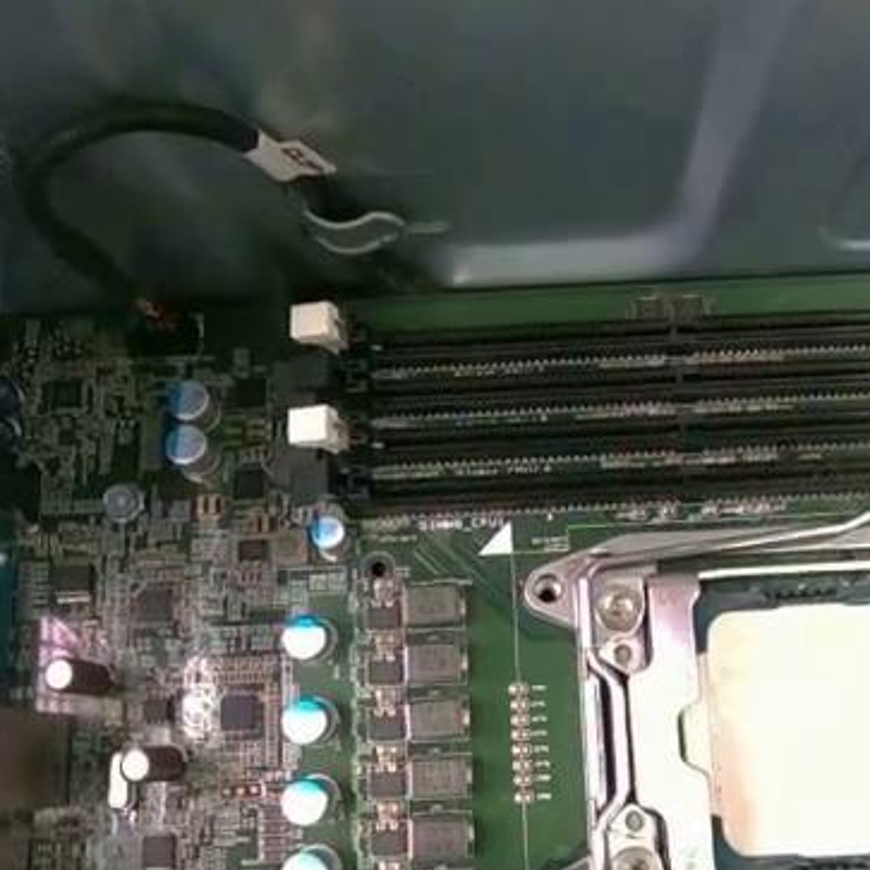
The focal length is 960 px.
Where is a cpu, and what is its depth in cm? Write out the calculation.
Position in the image: (823, 725)
Endpoints: (821, 603), (835, 857)
Size in the image = √((835 - 821)² + (857 - 603)²) = 254 px
Physical size ≈ 4.4 cm
Depth = focal length · physical size / size in the image = 960 · 4.4 / 254 = 16.6 cm
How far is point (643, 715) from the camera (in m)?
0.170
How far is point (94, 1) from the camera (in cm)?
12.1
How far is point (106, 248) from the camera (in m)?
0.171
